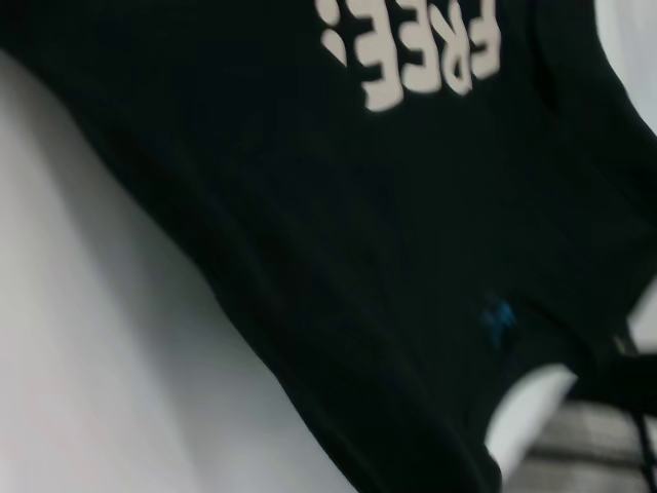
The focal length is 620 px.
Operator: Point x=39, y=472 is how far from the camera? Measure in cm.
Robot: 15.9 cm
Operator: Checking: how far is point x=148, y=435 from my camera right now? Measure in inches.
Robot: 7.2 in
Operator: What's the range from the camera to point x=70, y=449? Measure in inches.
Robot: 6.5 in
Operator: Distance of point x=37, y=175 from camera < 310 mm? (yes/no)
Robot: yes
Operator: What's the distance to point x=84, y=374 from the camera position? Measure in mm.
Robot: 170 mm
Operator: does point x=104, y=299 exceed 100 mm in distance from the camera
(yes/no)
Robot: yes
